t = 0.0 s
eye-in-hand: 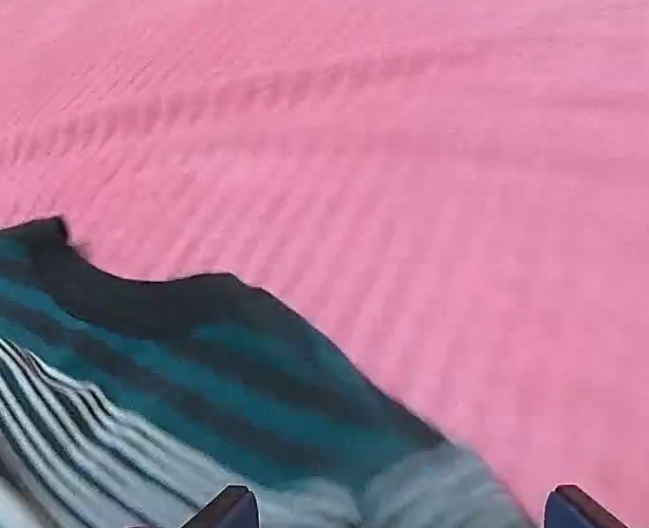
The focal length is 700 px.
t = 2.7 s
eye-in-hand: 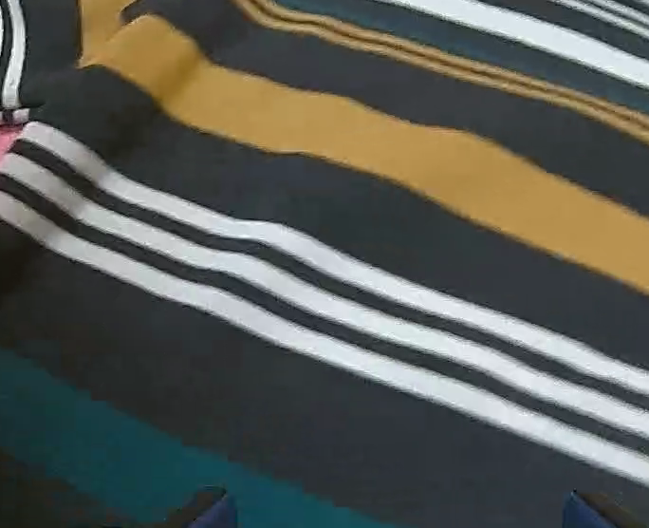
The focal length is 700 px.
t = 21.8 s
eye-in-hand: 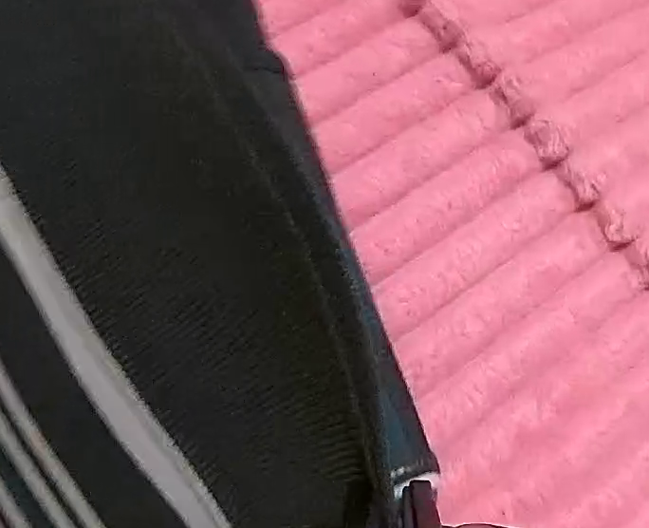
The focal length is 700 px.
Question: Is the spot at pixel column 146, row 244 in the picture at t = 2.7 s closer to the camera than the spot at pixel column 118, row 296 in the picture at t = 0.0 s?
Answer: Yes

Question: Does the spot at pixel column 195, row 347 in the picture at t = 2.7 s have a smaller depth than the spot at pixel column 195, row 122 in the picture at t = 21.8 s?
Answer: No

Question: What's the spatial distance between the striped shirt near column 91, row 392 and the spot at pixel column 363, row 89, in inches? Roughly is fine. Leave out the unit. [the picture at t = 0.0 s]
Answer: 9

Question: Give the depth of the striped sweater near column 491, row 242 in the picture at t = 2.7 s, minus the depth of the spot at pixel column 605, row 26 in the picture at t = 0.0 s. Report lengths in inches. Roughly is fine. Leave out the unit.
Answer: -7

